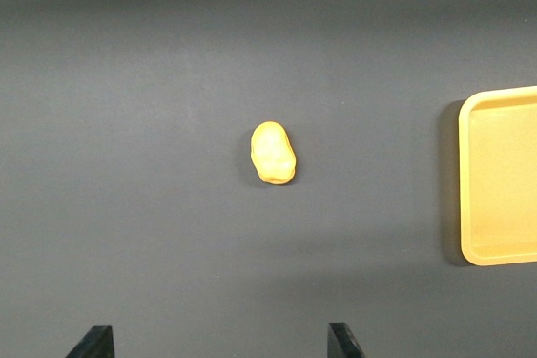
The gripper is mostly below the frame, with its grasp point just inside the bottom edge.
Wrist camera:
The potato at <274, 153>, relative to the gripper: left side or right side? right
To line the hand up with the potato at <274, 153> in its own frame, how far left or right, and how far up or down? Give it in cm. 5.2 right / 10.9 up
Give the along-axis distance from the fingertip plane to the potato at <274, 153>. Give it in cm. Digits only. 39.3
